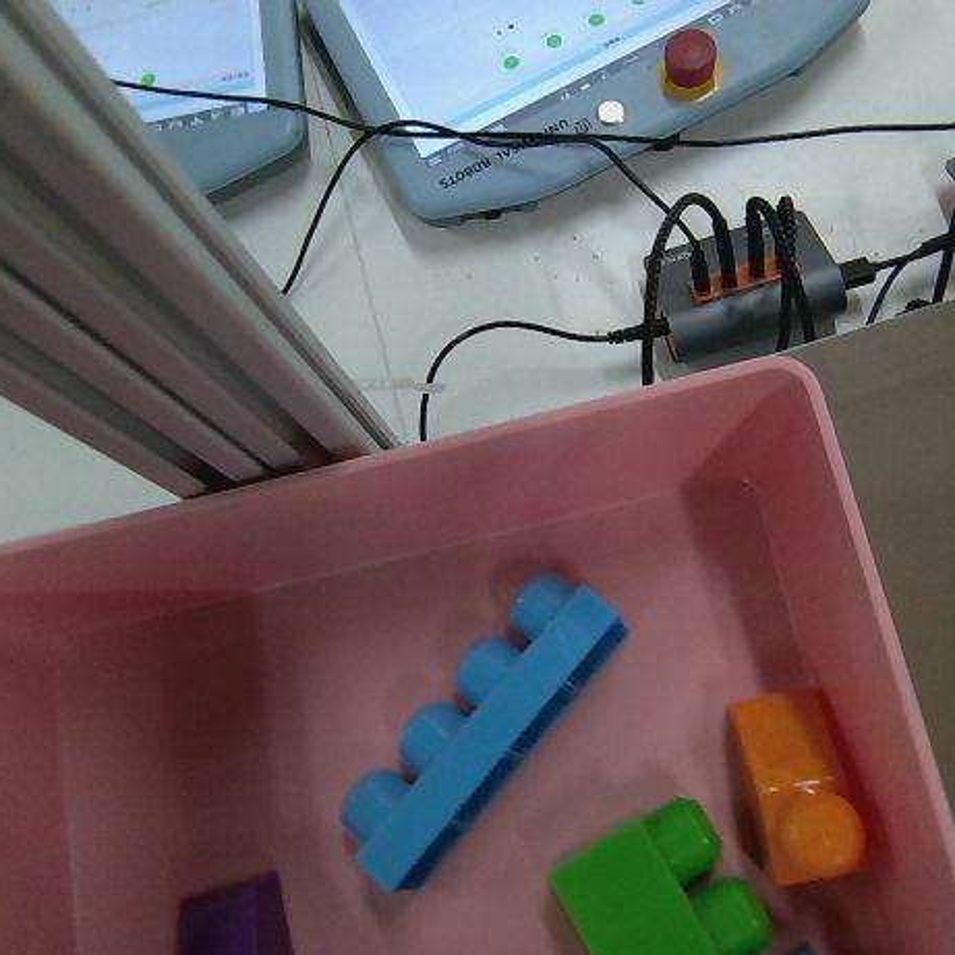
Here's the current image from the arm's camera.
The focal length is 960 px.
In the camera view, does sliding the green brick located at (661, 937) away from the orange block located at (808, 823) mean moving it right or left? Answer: left
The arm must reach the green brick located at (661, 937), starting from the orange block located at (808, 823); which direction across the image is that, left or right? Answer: left
